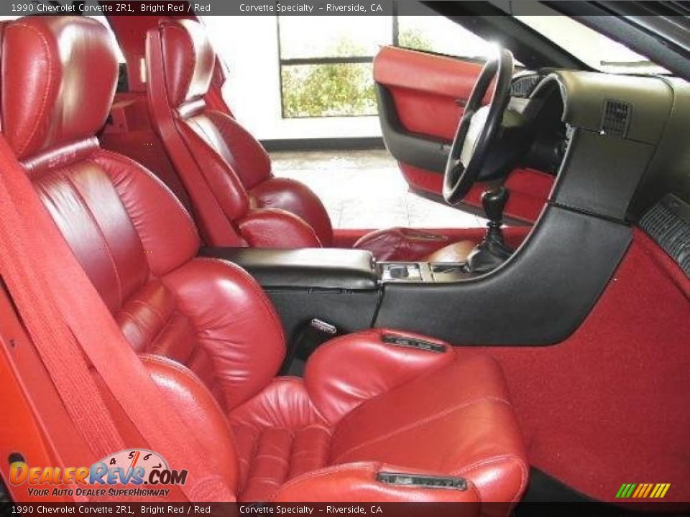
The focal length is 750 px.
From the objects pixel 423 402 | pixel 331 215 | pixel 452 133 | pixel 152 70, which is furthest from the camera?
pixel 331 215

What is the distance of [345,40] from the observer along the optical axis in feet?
24.1

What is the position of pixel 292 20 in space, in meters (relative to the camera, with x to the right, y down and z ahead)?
(-0.50, -2.29, 7.23)

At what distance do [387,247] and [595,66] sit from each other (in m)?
0.99

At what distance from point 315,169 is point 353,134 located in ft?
3.90

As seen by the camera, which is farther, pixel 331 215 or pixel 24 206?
pixel 331 215

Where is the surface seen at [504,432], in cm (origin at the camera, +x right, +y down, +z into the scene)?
(29, 32, 137)

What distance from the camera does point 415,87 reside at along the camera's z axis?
298 cm

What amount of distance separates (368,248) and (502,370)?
114 centimetres

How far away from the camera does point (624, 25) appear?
124 centimetres

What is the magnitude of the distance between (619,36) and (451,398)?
0.76m

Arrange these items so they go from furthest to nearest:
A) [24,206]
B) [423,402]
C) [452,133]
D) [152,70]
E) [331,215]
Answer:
1. [331,215]
2. [452,133]
3. [152,70]
4. [423,402]
5. [24,206]

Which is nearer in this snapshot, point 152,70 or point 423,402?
point 423,402

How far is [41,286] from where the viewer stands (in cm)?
108

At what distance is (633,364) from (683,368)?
0.11 meters

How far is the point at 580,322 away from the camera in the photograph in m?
1.75

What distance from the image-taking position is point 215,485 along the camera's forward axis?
3.94 ft

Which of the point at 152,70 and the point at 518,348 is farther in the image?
the point at 152,70

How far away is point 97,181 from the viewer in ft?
5.03

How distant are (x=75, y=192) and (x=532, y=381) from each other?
1124 mm

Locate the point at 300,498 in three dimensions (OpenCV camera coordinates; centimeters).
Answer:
(-7, 39, 122)

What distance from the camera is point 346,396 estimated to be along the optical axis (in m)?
1.72

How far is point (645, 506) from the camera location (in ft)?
5.93
